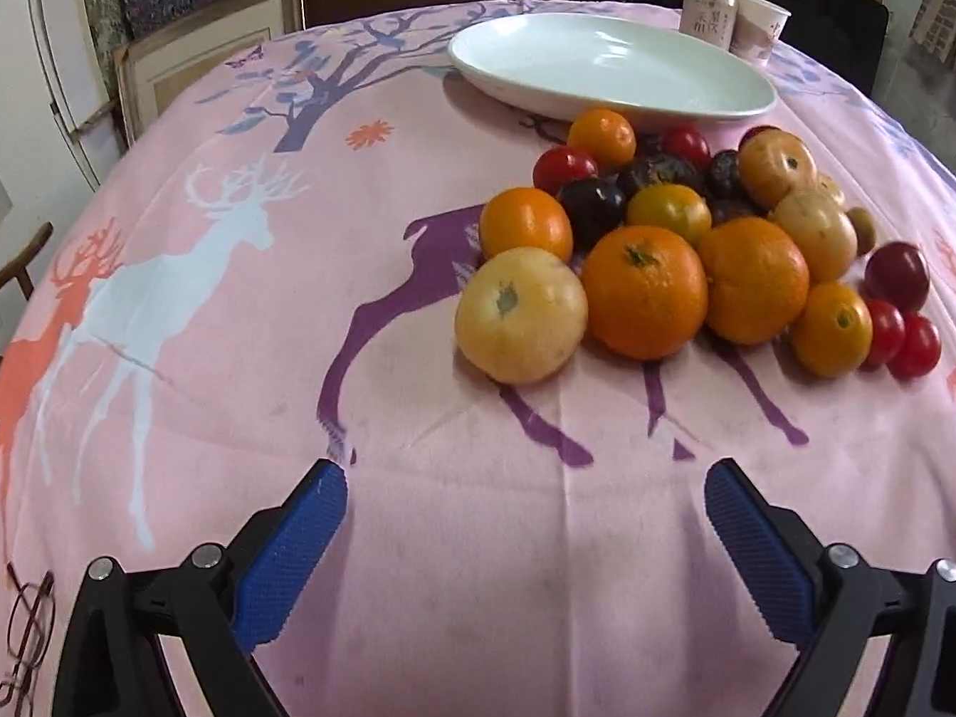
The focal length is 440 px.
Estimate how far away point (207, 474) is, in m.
0.118
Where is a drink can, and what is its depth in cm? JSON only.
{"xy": [707, 13], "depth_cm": 35.8}
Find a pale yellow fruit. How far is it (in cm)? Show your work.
Location: (521, 315)
Edges: (473, 364), (569, 268)
Size in pixels = sqrt((569 - 473)**2 + (364 - 268)**2) = 136 px
Actual size ~ 4.2 cm
Depth = focal length * actual size / size in pixels = 440 * 4.2 / 136 = 13.6 cm
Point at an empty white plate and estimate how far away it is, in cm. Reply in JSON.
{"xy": [610, 66], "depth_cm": 32.2}
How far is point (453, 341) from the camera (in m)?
0.159
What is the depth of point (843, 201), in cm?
18.9
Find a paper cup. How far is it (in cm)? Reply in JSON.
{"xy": [763, 27], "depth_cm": 35.6}
